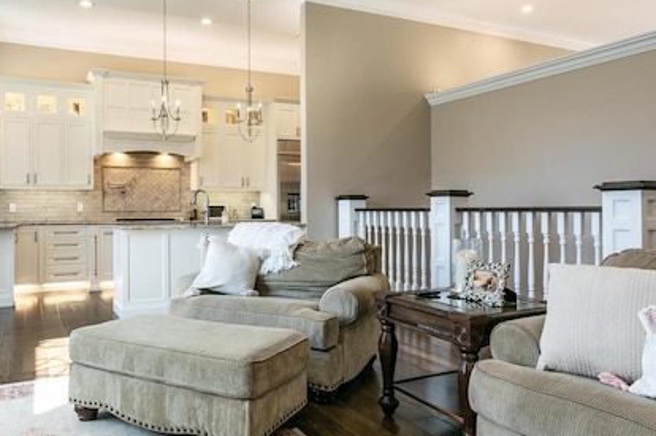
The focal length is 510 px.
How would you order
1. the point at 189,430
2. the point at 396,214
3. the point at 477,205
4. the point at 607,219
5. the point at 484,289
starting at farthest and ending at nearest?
the point at 477,205 > the point at 396,214 > the point at 607,219 > the point at 484,289 > the point at 189,430

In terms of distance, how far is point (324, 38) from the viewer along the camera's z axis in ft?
18.3

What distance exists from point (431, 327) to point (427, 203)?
4.20 meters

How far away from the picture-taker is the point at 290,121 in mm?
7832

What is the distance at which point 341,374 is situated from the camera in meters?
2.72

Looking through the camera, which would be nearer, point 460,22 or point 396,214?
point 396,214

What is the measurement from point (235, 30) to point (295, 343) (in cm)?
552

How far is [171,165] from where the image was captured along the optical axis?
7577mm

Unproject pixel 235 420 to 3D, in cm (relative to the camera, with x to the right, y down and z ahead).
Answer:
(-37, 80, 196)

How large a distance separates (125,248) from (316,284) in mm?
2232

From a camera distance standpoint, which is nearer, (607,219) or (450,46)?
(607,219)

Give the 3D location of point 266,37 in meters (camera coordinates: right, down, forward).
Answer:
(-0.87, -2.50, 7.01)

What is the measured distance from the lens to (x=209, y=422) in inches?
78.8

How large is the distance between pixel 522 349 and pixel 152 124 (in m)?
6.13

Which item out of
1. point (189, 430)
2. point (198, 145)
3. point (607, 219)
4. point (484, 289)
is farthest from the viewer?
point (198, 145)

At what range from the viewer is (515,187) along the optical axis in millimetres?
5682

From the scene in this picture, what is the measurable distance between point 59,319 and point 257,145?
4282mm

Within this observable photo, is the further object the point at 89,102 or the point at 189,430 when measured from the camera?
the point at 89,102

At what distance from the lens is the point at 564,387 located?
65.1 inches

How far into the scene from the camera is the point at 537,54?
7.38m

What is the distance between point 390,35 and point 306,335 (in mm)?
4450

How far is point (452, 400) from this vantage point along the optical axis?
270 cm

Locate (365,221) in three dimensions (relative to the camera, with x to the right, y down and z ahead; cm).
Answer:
(37, 4, 540)
